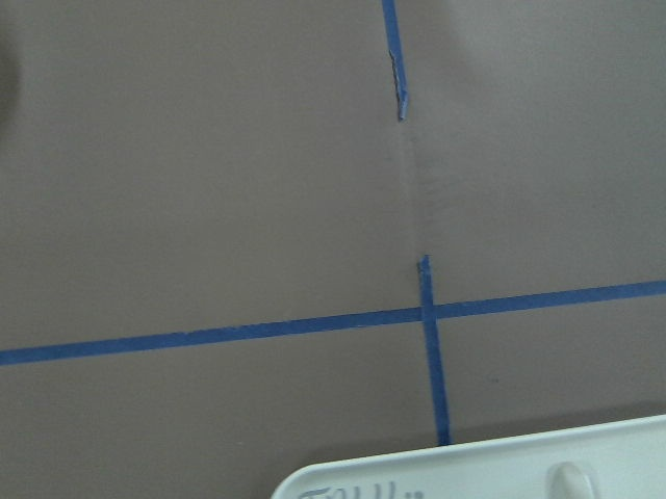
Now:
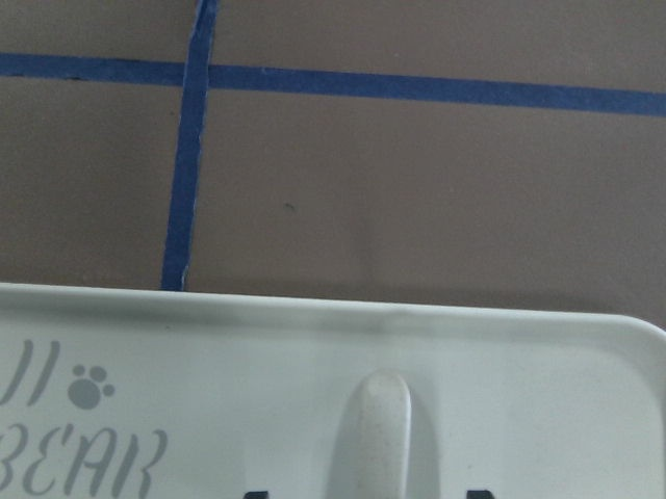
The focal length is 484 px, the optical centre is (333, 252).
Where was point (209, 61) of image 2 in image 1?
[434, 303]
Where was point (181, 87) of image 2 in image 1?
[422, 321]
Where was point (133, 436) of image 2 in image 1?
out of view
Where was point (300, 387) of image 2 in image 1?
[525, 480]
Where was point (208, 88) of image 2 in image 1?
[437, 319]
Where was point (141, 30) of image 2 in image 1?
[391, 291]
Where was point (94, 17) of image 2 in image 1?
[363, 287]
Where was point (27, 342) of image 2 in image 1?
[377, 484]
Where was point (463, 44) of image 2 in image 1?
[566, 271]
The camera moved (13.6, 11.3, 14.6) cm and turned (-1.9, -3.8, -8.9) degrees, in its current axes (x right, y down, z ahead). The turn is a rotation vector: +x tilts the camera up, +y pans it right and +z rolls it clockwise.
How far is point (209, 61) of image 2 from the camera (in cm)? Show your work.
Match in image 1: (434, 303)
Lens distortion: small
With the camera's turn undone = (434, 303) rotated by (1.9, 3.8, 8.9) degrees = (459, 305)
Parallax in x = 459 - 209 = 250 px
Pixels from centre = 459 - 333 = 126 px
Depth = (focal length × move right - pixels from centre × move ahead) / parallax = (484 × 13.6 - 126 × 14.6) / 250 = (6582.4 - 1839.6) / 250 = 4742.8 / 250 = 19.0 cm
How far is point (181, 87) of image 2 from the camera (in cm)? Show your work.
Match in image 1: (422, 321)
Lens distortion: small
With the camera's turn undone = (422, 321) rotated by (1.9, 3.8, 8.9) degrees = (444, 321)
Parallax in x = 444 - 181 = 263 px
Pixels from centre = 444 - 333 = 111 px
Depth = (focal length × move right - pixels from centre × move ahead) / parallax = (484 × 13.6 - 111 × 14.6) / 263 = (6582.4 - 1620.6) / 263 = 4961.8 / 263 = 18.9 cm
